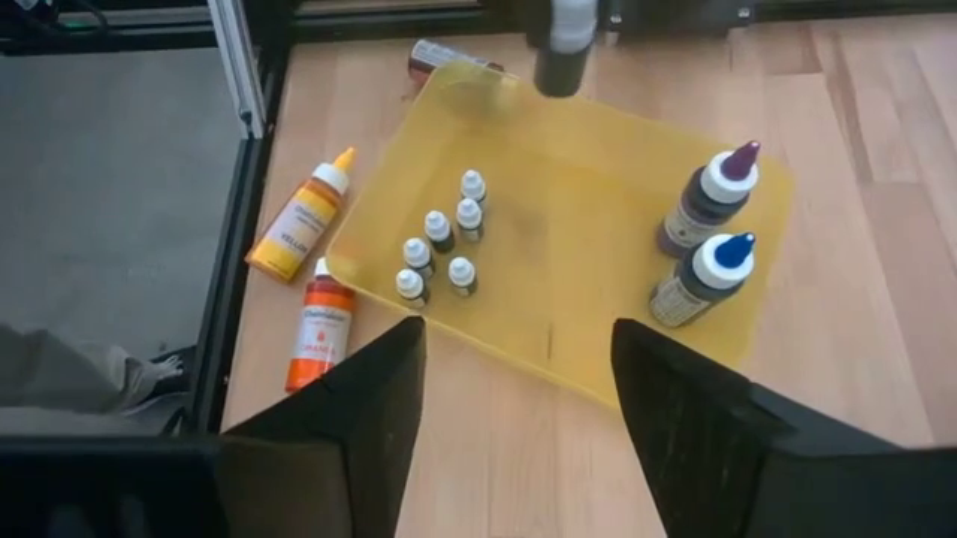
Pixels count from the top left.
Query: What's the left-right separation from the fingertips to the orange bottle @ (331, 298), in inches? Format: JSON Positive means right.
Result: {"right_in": -4.4}
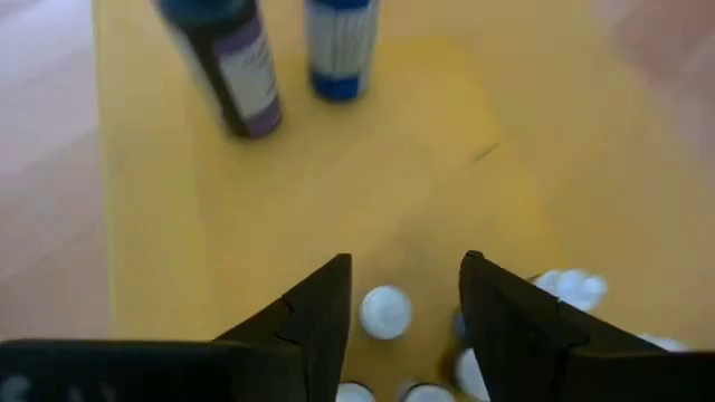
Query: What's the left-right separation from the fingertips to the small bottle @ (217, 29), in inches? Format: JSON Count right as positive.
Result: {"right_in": -2.3}
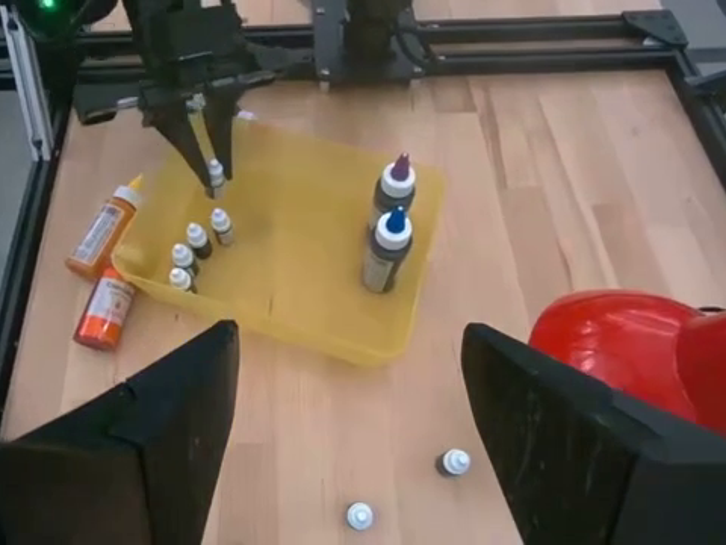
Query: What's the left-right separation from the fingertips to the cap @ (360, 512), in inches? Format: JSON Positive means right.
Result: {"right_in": 1.2}
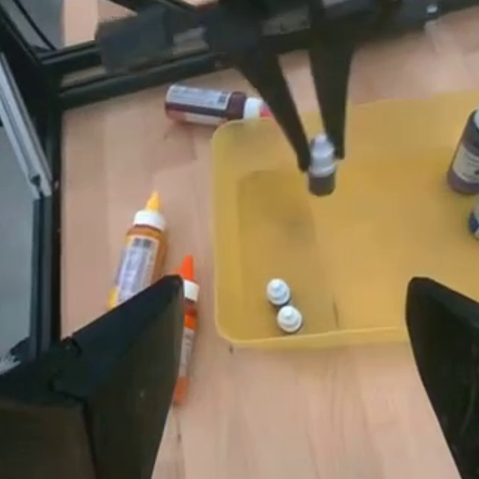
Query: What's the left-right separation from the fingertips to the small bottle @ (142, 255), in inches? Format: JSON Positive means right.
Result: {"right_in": -4.1}
